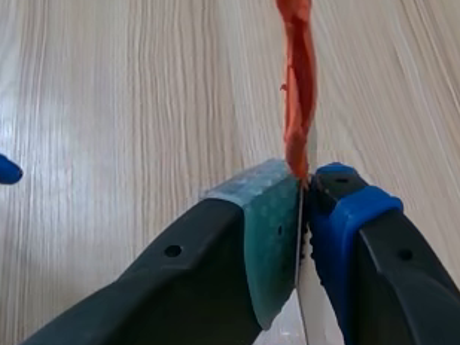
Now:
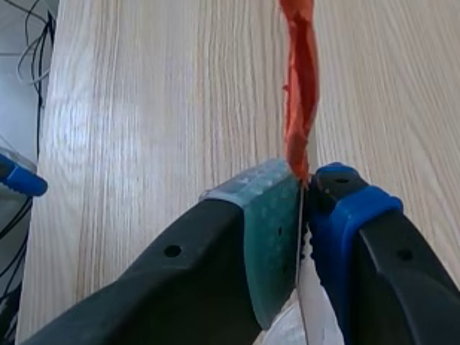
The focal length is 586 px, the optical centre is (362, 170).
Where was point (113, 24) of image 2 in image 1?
[41, 22]
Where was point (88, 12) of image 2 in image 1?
[14, 10]
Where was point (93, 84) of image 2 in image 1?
[19, 80]
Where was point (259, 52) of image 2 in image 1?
[190, 49]
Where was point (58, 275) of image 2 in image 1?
out of view
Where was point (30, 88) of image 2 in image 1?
out of view
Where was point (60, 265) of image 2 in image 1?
out of view
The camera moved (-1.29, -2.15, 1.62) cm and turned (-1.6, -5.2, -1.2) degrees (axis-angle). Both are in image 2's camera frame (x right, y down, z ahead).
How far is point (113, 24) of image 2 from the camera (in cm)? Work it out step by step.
Match in image 1: (41, 22)
Lens distortion: too large to triangulate
Estimated depth ~ 51.0 cm
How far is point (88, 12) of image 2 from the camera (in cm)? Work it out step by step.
Match in image 1: (14, 10)
Lens distortion: too large to triangulate
Estimated depth ~ 51.8 cm
